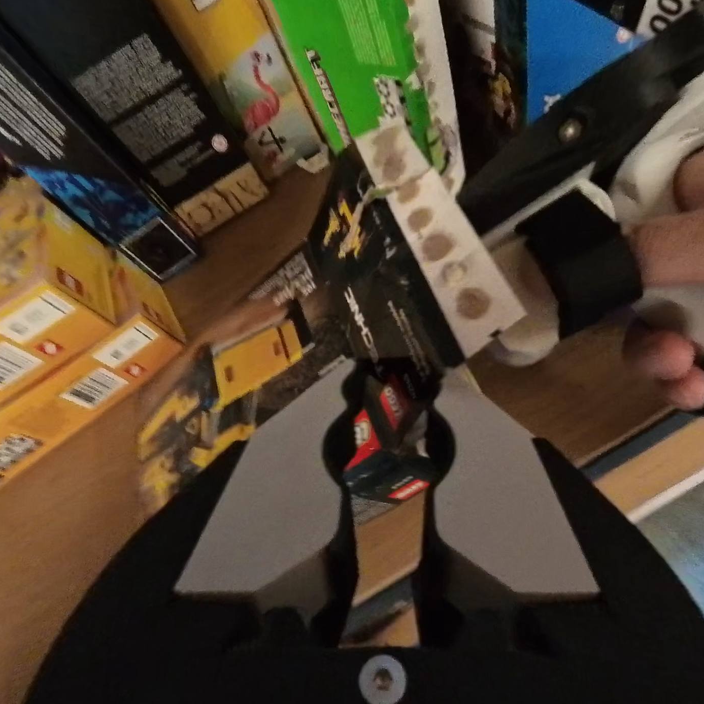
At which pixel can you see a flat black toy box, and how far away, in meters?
(372, 268), 0.145 meters

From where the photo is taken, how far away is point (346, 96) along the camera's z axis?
27.2 centimetres

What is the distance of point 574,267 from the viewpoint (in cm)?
11.4

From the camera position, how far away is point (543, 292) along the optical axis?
0.129m

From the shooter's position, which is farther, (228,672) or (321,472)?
(321,472)

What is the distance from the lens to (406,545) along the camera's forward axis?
18.7cm

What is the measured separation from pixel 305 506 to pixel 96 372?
0.271m

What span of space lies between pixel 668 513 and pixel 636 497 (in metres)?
0.934

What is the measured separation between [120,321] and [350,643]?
0.420m

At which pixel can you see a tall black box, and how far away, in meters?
[66, 41], 0.281 meters

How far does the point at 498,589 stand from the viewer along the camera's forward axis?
58 mm

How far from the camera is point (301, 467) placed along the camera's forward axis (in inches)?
3.42

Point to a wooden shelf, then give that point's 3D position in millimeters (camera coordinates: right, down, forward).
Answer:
(40, 568), at (-192, 137, 264)

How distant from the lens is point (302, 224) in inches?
13.85

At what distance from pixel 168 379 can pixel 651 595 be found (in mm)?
239

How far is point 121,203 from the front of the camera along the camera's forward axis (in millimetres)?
323

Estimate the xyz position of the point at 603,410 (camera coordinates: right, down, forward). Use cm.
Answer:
(12.4, 2.9, 18.5)

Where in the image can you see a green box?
(330, 14)

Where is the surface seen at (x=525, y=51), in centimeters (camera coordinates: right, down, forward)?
(9.0, -15.1, 21.7)

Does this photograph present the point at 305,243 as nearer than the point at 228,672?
No
